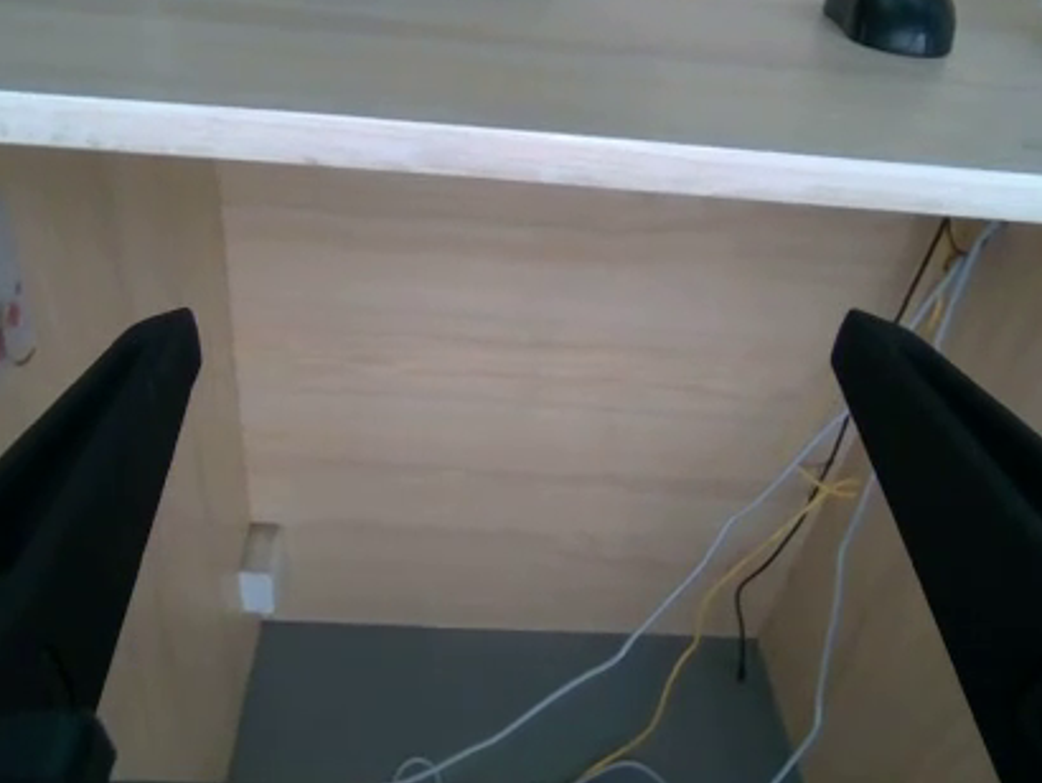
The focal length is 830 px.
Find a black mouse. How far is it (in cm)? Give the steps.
Location: (888, 6)
Opposite edges: (824, 13), (954, 13)
Size in the image = 954 - 824 = 130 px
True size ≈ 6.3 cm
Distance = focal length * true size / size in the image = 830 * 6.3 / 130 = 40.2 cm
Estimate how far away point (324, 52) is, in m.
0.319
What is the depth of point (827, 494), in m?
1.020
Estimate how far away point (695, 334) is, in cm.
90.0
